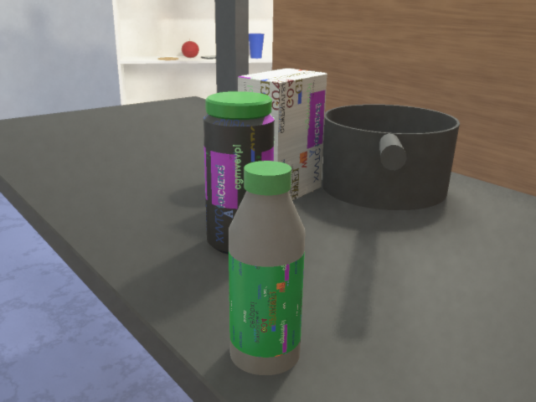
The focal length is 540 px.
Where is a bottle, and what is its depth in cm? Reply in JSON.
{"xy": [265, 273], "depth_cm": 34.4}
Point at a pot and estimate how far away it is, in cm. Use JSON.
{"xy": [363, 166], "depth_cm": 64.5}
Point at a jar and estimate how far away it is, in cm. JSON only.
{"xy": [228, 152], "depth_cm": 49.5}
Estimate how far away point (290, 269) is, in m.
0.35
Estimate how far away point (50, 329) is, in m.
1.58
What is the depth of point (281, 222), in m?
0.34
